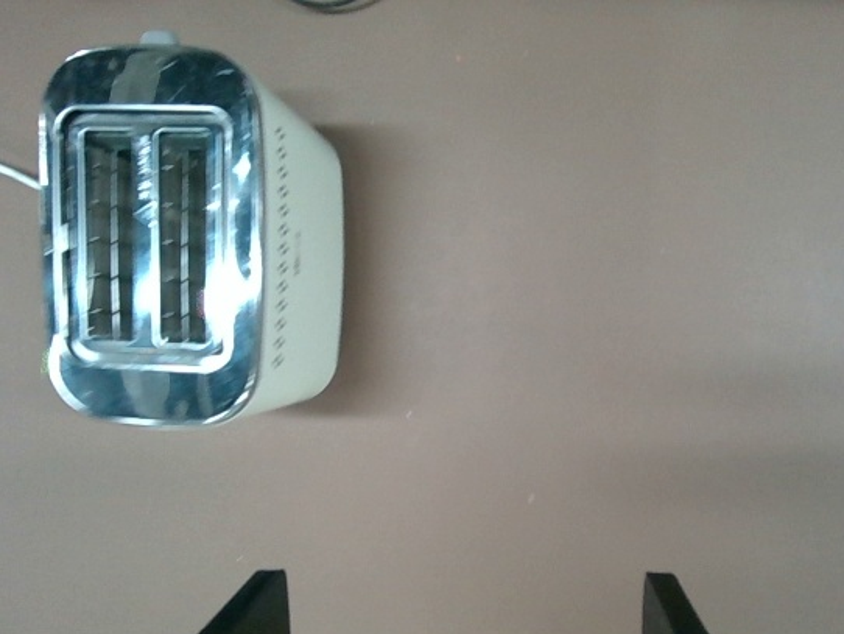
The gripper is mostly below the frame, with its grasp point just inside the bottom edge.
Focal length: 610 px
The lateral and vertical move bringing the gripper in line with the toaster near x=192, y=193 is 8 inches to the left and 7 inches up.
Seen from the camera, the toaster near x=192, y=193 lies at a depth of 17 inches.
